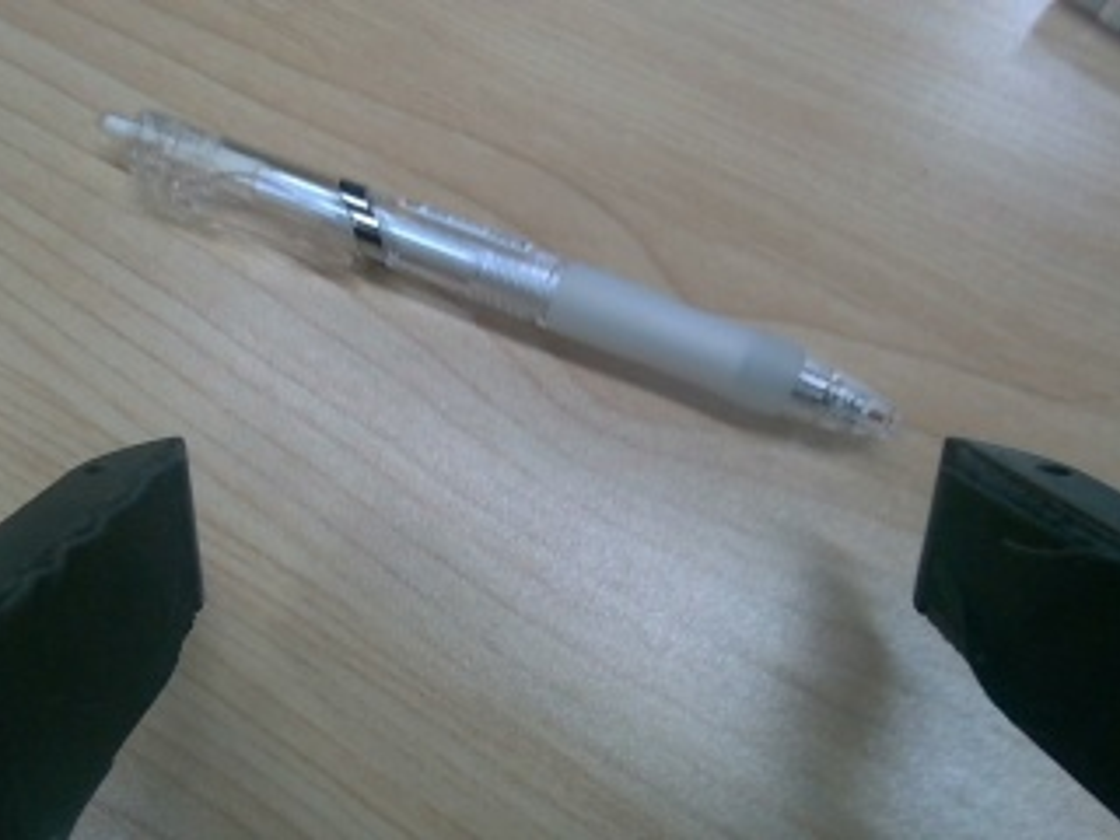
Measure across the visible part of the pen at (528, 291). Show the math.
Physical size: about 13.9 cm
Edge pixels: (127, 152), (895, 418)
Size in pixels = sqrt((895 - 127)^2 + (418 - 152)^2) = 813 px
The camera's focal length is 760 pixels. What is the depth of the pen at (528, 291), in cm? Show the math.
Distance from the camera = focal length * physical size / size in pixels = 760 * 13.9 / 813 = 13.0 cm
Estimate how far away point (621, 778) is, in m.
0.10
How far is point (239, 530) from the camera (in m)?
0.12
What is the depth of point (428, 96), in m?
0.15
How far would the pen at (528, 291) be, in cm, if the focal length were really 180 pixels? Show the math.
Distance from the camera = focal length * physical size / size in pixels = 180 * 13.9 / 813 = 3.1 cm
